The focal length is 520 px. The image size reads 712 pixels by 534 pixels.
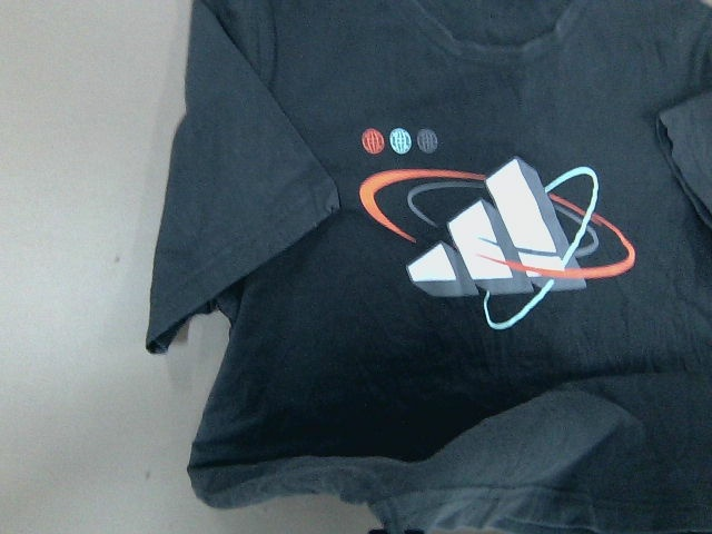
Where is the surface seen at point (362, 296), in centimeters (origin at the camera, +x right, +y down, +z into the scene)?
(0.4, 1.8, 35.3)

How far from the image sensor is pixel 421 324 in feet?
1.175

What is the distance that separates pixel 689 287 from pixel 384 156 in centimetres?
28.0

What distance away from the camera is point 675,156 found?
43.6 centimetres

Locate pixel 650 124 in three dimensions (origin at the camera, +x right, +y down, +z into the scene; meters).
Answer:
(0.253, -0.126, 0.445)

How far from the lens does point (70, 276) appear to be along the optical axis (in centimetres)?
34.1

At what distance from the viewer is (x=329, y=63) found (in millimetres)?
370

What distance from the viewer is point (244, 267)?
31.9 centimetres

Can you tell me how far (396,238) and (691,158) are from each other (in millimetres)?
273

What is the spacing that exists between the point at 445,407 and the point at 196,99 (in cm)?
26.4

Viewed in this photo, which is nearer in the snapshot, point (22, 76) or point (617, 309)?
point (22, 76)

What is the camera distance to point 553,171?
1.343 feet

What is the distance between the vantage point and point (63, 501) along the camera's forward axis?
341mm

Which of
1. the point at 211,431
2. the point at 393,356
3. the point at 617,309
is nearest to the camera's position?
the point at 211,431

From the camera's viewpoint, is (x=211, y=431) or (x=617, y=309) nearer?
(x=211, y=431)

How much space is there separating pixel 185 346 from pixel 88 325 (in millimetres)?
64

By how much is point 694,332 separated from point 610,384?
0.112m

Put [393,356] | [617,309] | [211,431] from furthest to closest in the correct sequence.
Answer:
[617,309]
[393,356]
[211,431]

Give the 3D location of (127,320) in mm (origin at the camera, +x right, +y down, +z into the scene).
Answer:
(-155, 34, 350)

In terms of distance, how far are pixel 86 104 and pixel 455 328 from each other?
0.954 feet

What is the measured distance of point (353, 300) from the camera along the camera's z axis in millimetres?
351

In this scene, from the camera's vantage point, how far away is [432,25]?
39.1 cm
